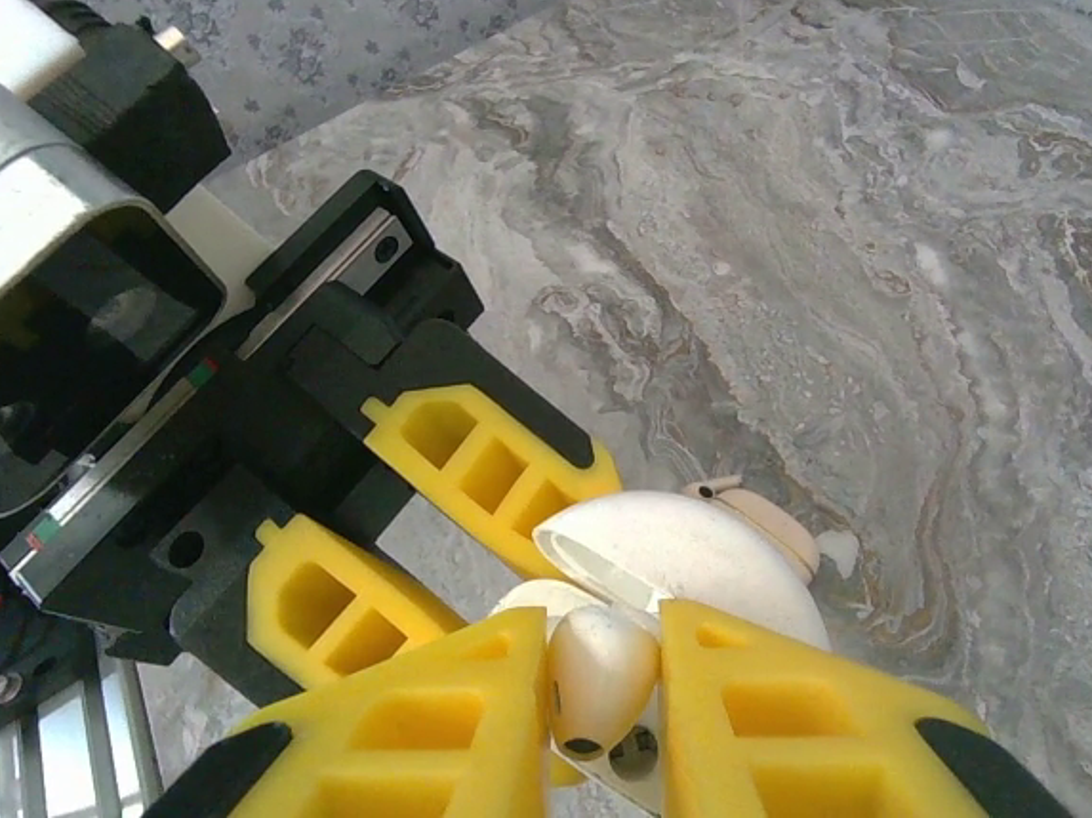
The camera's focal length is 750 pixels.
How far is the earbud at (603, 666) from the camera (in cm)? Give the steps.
Actual span ≈ 1.7 cm
Endpoints: (603, 607), (603, 754)
Span in pixels = 754 − 607 = 147 px
Distance = focal length × actual span / span in pixels = 750 × 1.7 / 147 = 8.7 cm
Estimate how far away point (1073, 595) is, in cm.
29.4
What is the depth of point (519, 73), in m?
0.609
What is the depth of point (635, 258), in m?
0.455
